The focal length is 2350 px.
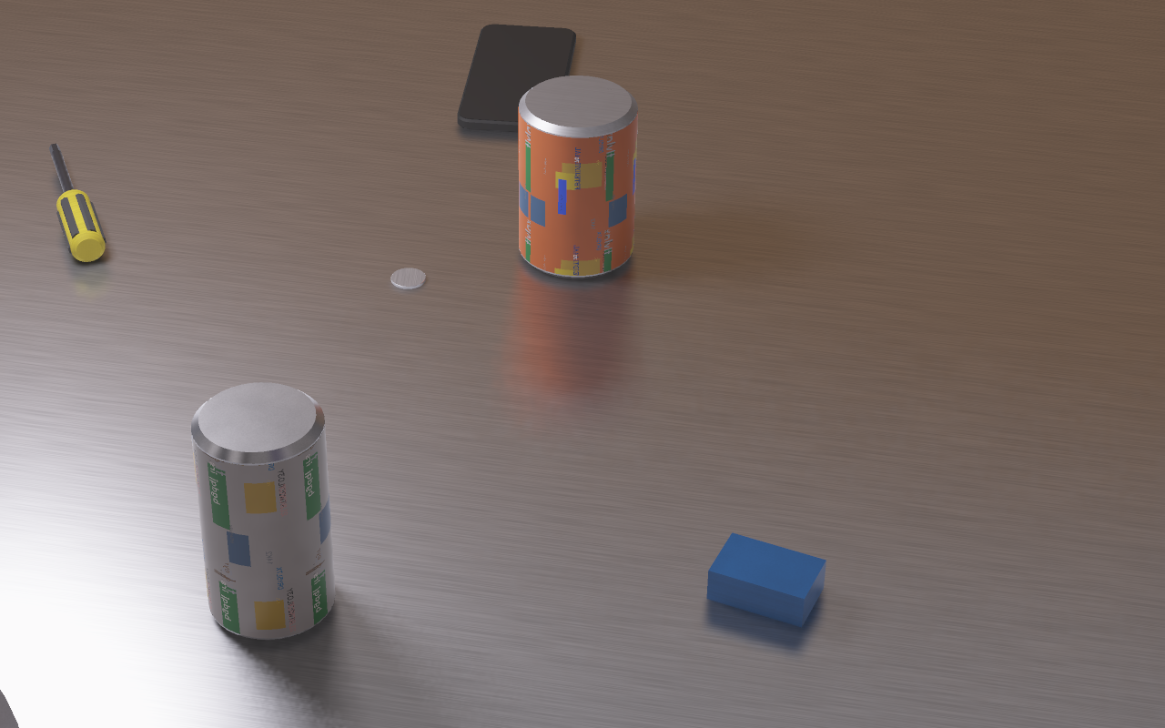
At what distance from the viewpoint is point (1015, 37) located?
1769 mm

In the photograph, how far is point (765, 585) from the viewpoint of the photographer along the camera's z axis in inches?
48.10

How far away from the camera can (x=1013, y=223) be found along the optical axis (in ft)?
5.095

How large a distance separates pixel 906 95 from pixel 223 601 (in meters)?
0.719

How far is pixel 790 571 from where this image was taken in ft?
4.040

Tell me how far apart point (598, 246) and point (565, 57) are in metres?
0.284

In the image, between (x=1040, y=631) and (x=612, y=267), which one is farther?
(x=612, y=267)

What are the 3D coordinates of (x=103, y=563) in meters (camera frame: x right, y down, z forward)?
(-0.257, 0.107, 1.258)

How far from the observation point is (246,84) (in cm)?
169.2

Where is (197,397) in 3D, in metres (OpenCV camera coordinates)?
(-0.227, 0.020, 1.382)

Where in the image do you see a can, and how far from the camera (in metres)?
[264, 510], 1.156 metres

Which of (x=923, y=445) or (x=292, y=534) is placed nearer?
(x=292, y=534)

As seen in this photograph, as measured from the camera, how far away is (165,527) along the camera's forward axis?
1.284 meters

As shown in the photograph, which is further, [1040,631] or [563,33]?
[563,33]

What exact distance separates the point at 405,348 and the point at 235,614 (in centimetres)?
27.3

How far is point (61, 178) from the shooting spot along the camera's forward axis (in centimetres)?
155.4

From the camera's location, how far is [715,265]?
4.942 ft

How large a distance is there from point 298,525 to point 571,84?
41.7 cm

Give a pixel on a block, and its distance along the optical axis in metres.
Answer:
[766, 580], 1.225 metres
